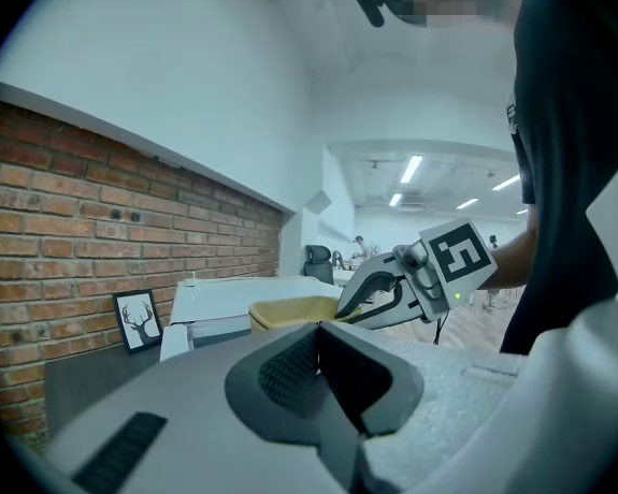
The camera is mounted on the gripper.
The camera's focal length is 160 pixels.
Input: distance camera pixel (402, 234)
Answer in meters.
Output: 4.40
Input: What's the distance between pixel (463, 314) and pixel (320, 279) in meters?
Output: 3.11
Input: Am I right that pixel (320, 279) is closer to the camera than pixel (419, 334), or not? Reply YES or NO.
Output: YES
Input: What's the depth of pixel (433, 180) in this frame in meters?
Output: 3.34
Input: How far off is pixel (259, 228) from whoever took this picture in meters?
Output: 1.12
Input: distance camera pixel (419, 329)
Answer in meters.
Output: 1.92
